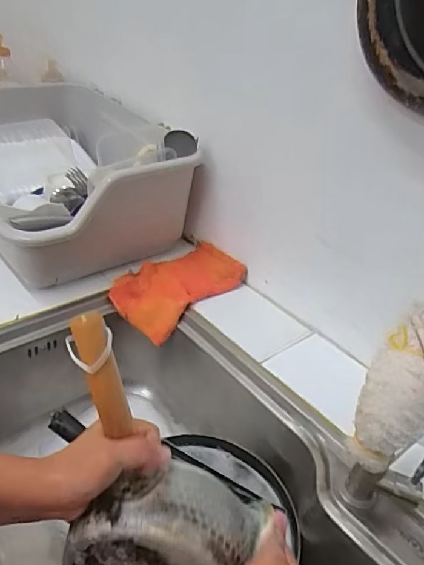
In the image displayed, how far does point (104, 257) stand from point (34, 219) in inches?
5.77

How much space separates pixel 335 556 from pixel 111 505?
31.1 cm

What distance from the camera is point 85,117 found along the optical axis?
99.1 cm

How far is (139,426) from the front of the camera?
0.389 m

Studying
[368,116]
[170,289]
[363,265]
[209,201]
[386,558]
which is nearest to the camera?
[386,558]

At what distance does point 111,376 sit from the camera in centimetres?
36.4

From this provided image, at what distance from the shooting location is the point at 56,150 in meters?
0.916

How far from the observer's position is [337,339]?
28.91 inches

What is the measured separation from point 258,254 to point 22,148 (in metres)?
0.498

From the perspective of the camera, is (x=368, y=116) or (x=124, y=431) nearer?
(x=124, y=431)

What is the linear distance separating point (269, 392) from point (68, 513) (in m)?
0.343

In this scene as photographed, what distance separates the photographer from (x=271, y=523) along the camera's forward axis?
1.346 ft

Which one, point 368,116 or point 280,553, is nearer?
point 280,553

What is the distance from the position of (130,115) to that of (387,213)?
0.531 m

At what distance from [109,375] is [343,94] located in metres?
0.472

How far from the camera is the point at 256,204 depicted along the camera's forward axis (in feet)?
2.695

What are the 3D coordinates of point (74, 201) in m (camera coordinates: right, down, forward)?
(-0.226, -0.134, 0.780)

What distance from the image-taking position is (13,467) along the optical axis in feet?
1.166

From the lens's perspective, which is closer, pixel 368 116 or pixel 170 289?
pixel 368 116

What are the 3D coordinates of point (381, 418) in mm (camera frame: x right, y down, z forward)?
(96, 78, 283)

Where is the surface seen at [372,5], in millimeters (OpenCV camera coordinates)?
(154, -269, 483)

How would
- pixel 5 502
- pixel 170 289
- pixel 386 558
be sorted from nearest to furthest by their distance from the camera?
pixel 5 502
pixel 386 558
pixel 170 289

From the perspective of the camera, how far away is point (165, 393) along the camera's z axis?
0.839 meters
